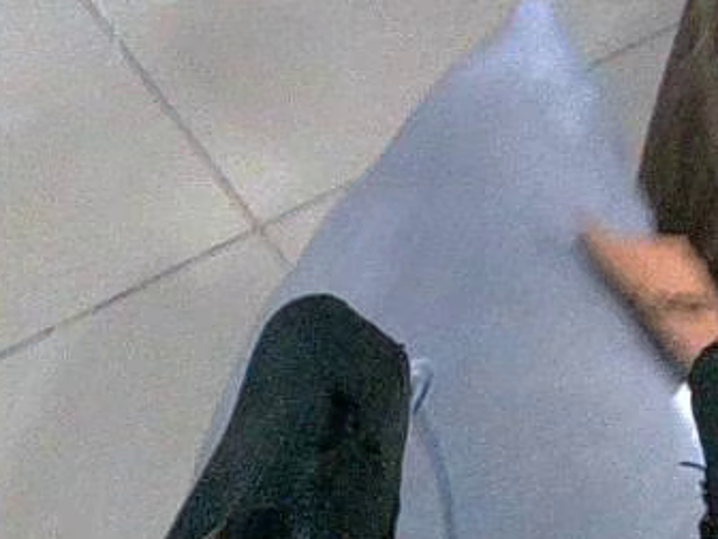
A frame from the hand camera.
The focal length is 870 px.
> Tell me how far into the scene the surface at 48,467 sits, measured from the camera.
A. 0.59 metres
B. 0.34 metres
A
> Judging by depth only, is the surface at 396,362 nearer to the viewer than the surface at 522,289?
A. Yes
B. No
A
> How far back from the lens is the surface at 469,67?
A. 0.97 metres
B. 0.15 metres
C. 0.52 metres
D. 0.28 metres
D
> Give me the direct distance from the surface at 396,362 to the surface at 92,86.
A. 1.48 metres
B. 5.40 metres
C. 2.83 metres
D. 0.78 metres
D
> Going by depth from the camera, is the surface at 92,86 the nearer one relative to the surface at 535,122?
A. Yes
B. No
B
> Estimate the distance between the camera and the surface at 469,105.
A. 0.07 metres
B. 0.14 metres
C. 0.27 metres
C
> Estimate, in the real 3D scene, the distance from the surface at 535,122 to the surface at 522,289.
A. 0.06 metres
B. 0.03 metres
A
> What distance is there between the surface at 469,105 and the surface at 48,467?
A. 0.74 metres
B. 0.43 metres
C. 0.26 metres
B
